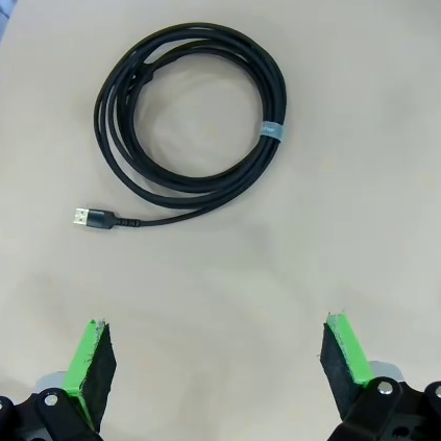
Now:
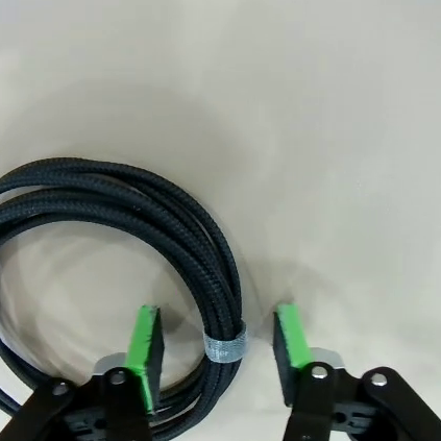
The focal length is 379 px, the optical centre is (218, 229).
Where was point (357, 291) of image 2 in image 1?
[346, 130]
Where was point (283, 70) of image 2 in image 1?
[324, 25]
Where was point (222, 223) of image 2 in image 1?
[284, 78]
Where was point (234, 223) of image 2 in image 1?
[290, 80]
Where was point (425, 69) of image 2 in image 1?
[389, 37]
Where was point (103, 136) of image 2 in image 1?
[241, 31]
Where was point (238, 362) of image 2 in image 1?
[275, 146]
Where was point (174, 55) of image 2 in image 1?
[281, 10]
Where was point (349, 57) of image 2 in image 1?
[354, 26]
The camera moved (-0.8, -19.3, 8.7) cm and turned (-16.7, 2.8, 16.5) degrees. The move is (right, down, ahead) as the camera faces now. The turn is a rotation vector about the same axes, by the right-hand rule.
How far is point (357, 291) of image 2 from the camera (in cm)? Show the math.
Same point in image 1: (346, 130)
Lens distortion: too large to triangulate
Depth by eye ≈ 14.5 cm
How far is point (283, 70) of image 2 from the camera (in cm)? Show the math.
Same point in image 1: (324, 25)
Lens distortion: too large to triangulate
Depth by eye ≈ 11.9 cm
